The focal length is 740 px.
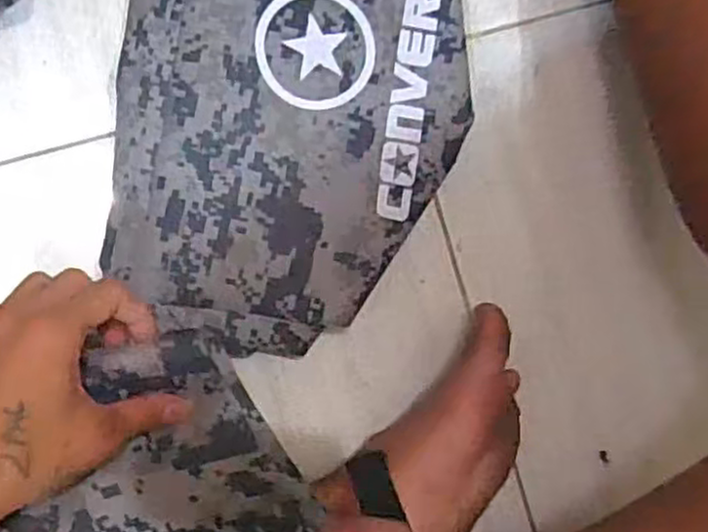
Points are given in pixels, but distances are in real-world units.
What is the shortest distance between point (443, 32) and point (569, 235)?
16.9 centimetres

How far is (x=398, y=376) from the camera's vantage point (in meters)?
0.515

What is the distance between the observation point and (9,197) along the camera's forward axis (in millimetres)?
449

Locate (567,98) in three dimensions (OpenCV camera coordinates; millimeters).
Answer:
(149, -120, 569)

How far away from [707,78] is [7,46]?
0.442 m

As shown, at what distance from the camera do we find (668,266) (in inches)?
22.67

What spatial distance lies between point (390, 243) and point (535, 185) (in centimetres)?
13.2

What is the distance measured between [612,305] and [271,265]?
0.254m

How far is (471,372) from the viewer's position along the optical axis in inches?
18.74

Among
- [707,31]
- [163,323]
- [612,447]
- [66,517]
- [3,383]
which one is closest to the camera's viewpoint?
[3,383]

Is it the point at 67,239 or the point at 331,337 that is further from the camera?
the point at 331,337

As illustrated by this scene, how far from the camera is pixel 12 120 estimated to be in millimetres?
452

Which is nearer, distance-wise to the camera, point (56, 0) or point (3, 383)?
point (3, 383)

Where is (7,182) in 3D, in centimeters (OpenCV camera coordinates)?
(-22.2, -5.4, 44.9)

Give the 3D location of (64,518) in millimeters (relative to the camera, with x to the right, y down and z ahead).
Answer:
(-154, 134, 370)

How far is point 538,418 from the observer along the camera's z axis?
548 mm

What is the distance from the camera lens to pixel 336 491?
0.445 m

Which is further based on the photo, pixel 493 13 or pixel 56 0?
pixel 493 13

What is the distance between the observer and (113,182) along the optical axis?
46.2cm

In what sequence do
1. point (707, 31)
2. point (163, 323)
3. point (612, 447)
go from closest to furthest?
1. point (163, 323)
2. point (707, 31)
3. point (612, 447)

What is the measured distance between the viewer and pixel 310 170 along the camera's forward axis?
0.481 meters

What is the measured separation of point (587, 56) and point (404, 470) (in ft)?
1.079

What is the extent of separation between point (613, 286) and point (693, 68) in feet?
0.495
